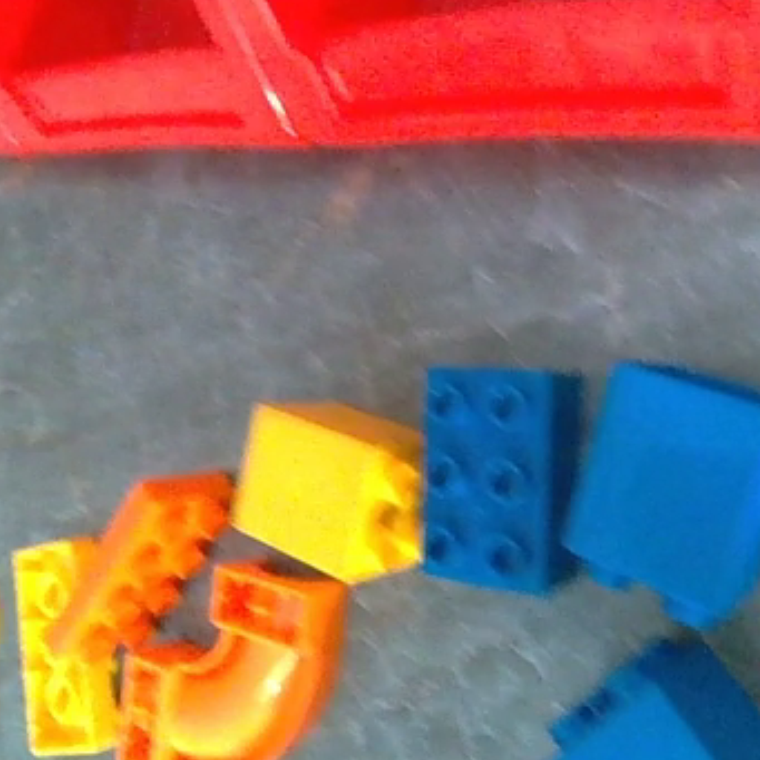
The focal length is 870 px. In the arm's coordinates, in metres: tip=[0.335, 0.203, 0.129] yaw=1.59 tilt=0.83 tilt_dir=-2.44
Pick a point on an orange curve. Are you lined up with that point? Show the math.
Orange curve: at (237, 654)
Going straight down, the gripper lands at: (684, 529)
Error right in the picture ≈ -0.133 m
Error up in the picture ≈ -0.043 m
Picture right, in the arm's axes = (cos(yaw), sin(yaw)) = (cos(1.59), sin(1.59)) = (-0.019, 1.000)
Picture up, in the arm's axes = (-sin(yaw), cos(yaw)) = (-1.000, -0.019)
Move = error right × picture right + error up × picture up = -0.133 × (-0.019, 1.000) + (-0.043) × (-1.000, -0.019) = (0.046, -0.132) m
Goal = tip + move = (0.335, 0.203) + (0.046, -0.132) = (0.381, 0.071) m
Length of the move = √(0.046² + (-0.132)²) = 0.140 m
Lined up (within 0.02 m)? 0.140 ≥ 0.02, so no
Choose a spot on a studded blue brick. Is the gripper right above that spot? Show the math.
Studded blue brick: at (502, 478)
Going straight down, the gripper lands at: (684, 529)
Error right in the picture ≈ -0.044 m
Error up in the picture ≈ 0.008 m
Picture right, in the arm's axes = (cos(yaw), sin(yaw)) = (cos(1.59), sin(1.59)) = (-0.019, 1.000)
Picture up, in the arm's axes = (-sin(yaw), cos(yaw)) = (-1.000, -0.019)
Move = error right × picture right + error up × picture up = -0.044 × (-0.019, 1.000) + 0.008 × (-1.000, -0.019) = (-0.007, -0.044) m
Goal = tip + move = (0.335, 0.203) + (-0.007, -0.044) = (0.328, 0.159) m
Length of the move = √((-0.007)² + (-0.044)²) = 0.045 m
Lined up (within 0.02 m)? 0.045 ≥ 0.02, so no
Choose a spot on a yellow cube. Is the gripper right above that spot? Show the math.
Yellow cube: at (333, 493)
Going straight down, the gripper lands at: (684, 529)
Error right in the picture ≈ -0.083 m
Error up in the picture ≈ 0.004 m
Picture right, in the arm's axes = (cos(yaw), sin(yaw)) = (cos(1.59), sin(1.59)) = (-0.019, 1.000)
Picture up, in the arm's axes = (-sin(yaw), cos(yaw)) = (-1.000, -0.019)
Move = error right × picture right + error up × picture up = -0.083 × (-0.019, 1.000) + 0.004 × (-1.000, -0.019) = (-0.002, -0.083) m
Goal = tip + move = (0.335, 0.203) + (-0.002, -0.083) = (0.333, 0.120) m
Length of the move = √((-0.002)² + (-0.083)²) = 0.083 m
Lined up (within 0.02 m)? 0.083 ≥ 0.02, so no
